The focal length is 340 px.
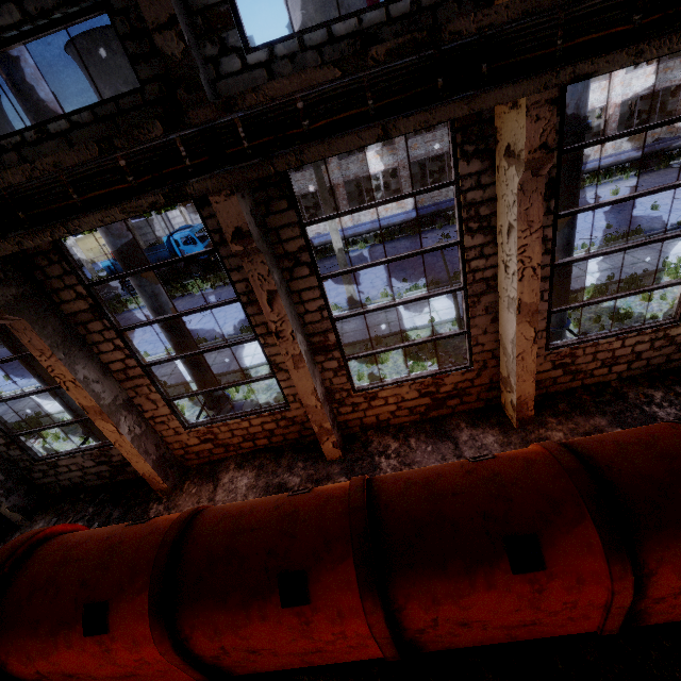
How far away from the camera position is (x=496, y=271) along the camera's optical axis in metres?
6.74

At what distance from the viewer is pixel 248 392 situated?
12477mm

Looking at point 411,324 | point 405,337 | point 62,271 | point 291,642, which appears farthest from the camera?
point 411,324

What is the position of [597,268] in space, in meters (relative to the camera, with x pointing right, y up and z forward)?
(10.17, 2.84, 13.48)

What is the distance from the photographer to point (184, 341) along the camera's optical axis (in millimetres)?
8664

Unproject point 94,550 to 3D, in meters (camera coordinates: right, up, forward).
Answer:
(-4.00, -3.41, 5.53)

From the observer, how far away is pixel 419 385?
26.9 feet

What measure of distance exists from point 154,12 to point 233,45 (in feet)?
3.28

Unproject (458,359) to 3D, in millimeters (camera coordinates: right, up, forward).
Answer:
(3852, -610, 11156)

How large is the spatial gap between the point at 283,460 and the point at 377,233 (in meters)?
19.0

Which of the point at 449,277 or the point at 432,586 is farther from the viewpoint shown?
the point at 449,277

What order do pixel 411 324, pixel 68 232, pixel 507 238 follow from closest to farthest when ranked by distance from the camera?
pixel 68 232, pixel 507 238, pixel 411 324

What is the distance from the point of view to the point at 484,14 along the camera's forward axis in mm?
4016

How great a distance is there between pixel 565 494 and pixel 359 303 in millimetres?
12786

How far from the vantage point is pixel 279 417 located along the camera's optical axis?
28.4ft

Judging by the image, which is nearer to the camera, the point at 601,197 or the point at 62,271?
the point at 62,271

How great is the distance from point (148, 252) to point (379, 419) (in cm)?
2614

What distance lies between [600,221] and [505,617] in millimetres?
19208

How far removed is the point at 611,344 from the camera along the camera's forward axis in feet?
25.3

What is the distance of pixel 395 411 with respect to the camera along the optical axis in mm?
8633

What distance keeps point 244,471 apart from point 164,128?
747 cm

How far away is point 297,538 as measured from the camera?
190 inches

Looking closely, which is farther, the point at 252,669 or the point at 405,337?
the point at 405,337
